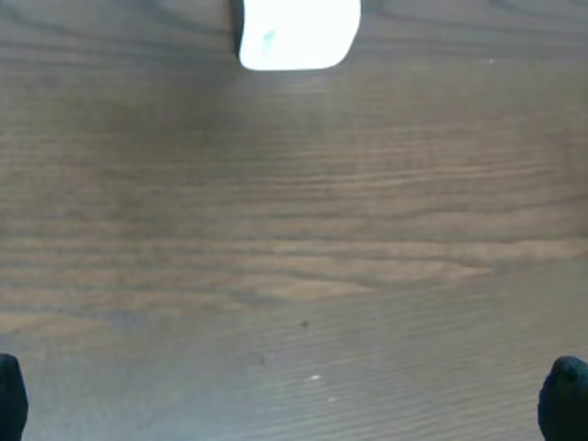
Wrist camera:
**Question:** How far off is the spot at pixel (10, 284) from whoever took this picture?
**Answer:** 33.9 cm

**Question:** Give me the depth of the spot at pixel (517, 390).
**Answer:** 40.9 cm

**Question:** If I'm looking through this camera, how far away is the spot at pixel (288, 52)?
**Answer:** 41.2 cm

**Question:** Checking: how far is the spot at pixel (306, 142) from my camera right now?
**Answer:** 42.1 cm

